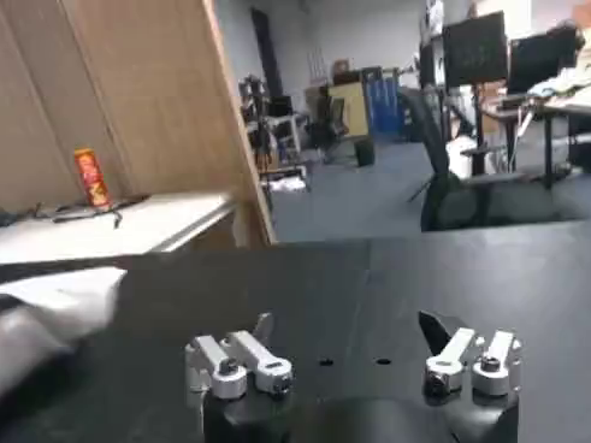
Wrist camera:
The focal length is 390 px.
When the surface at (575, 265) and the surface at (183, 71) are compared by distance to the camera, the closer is the surface at (575, 265).
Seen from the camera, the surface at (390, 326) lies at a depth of four hundred six millimetres.
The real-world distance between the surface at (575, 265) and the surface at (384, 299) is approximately two hundred thirty-one millimetres.
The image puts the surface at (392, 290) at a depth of four hundred seventy-six millimetres.
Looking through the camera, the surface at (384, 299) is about four hundred sixty-two millimetres away.
